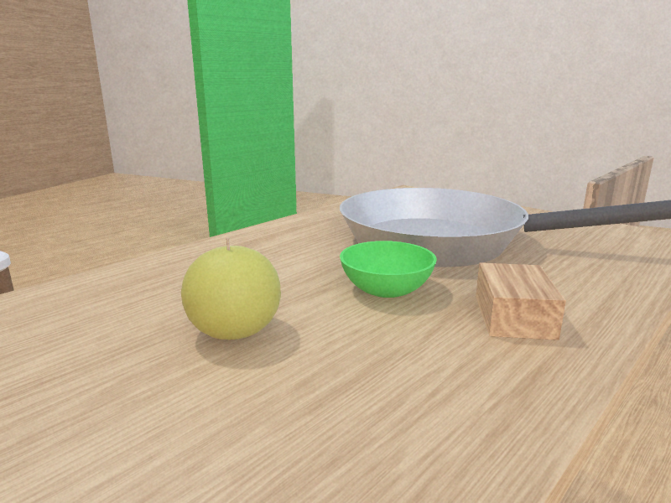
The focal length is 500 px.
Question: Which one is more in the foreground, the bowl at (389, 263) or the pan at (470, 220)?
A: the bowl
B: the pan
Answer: A

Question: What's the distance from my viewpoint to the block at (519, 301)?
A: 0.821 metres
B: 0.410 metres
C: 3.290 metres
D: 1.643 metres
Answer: B

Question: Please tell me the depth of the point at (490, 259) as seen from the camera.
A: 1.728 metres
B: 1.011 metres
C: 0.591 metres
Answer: C

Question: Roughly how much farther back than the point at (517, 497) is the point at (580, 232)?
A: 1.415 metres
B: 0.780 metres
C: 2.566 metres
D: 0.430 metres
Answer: D

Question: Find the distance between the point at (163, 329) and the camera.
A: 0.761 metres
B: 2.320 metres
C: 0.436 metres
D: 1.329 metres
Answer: C

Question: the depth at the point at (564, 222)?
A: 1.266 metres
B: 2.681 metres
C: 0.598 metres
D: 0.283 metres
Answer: C

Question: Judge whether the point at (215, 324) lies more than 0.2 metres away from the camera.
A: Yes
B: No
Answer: A

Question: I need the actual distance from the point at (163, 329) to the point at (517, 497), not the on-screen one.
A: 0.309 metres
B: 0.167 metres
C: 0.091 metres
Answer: A

